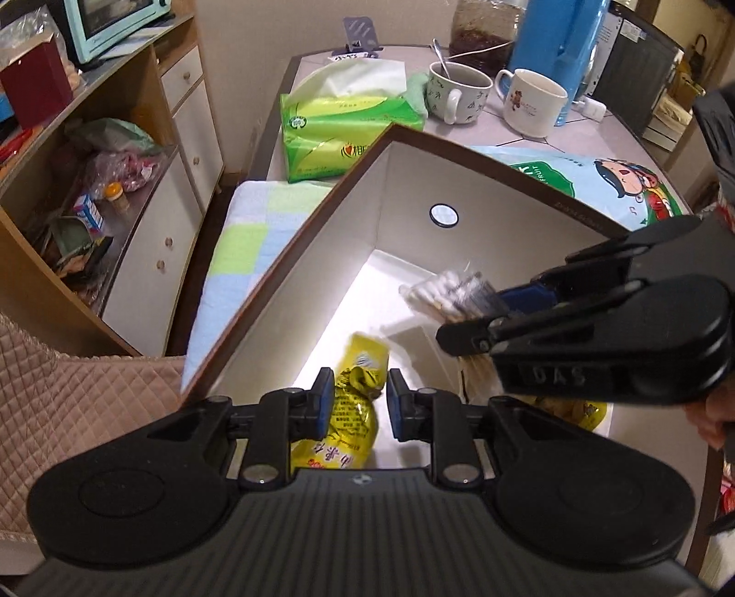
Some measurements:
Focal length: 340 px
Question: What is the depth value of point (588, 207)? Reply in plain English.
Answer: Point (588, 207) lies at roughly 16.0 cm from the camera.

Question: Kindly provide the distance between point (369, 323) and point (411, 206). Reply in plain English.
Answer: The estimated distance from point (411, 206) to point (369, 323) is 8.7 cm.

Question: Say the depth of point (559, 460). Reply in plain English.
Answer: The picture puts point (559, 460) at a depth of 5.7 cm.

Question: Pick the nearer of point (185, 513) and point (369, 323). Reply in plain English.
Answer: Of the two, point (185, 513) and point (369, 323), the one nearest the camera is point (185, 513).

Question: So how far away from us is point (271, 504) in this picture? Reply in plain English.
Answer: In camera coordinates, point (271, 504) has a depth of 5.1 cm.

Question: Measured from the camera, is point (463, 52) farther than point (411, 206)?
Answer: Yep

